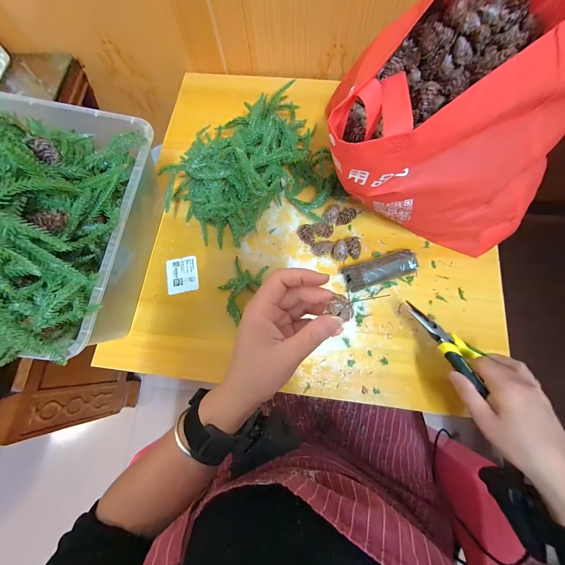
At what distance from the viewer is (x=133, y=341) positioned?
0.394 m

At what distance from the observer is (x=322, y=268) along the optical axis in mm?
410

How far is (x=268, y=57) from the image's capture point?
1.701 ft

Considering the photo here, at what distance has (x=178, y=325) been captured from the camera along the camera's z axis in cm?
40.3

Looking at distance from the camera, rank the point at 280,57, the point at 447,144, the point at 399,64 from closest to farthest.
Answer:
the point at 447,144 < the point at 399,64 < the point at 280,57

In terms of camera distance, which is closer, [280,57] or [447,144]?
[447,144]

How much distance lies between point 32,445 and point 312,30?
1.539 metres

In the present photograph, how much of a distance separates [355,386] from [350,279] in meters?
0.150

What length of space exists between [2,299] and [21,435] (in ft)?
1.561

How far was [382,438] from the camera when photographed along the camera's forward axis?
38.0 centimetres

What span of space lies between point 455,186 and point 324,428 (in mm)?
400

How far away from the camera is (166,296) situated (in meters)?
0.410

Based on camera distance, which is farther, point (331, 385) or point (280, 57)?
point (280, 57)

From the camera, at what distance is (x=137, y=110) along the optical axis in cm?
66.2

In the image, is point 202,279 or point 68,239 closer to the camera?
point 68,239

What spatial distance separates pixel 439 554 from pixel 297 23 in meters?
0.729

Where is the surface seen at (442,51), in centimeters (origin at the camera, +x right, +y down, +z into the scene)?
(22.0, -31.7, 35.3)

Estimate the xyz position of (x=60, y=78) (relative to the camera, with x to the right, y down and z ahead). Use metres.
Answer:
(-0.450, -0.412, 0.532)

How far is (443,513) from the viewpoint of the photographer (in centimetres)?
34.5

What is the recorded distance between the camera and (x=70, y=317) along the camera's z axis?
248mm

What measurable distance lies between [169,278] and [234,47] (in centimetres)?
46.9

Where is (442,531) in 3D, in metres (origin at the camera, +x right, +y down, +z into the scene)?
(0.210, 0.327, 0.332)

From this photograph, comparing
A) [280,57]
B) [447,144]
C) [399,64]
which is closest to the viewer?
[447,144]
